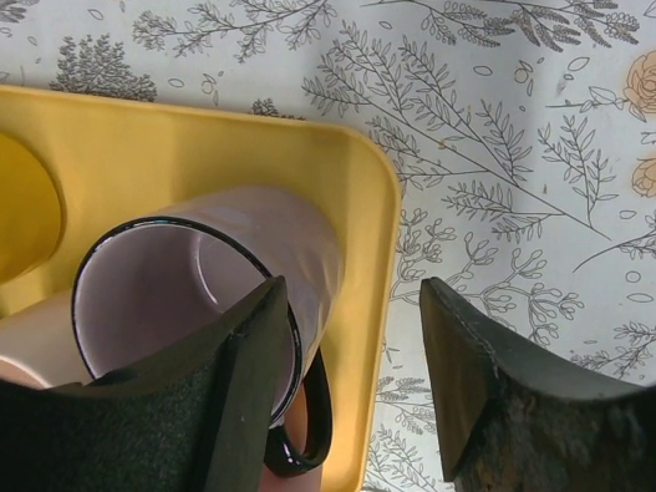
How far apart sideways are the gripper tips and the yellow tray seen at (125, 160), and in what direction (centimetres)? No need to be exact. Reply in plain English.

The left/right displacement of the yellow tray seen at (125, 160) relative to the tool tip is 12 cm to the left.

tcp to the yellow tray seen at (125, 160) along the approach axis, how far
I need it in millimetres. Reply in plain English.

Ignoring sideways offset, the yellow tray seen at (125, 160) is ahead of the fingertips along the gripper's axis by 106 mm.

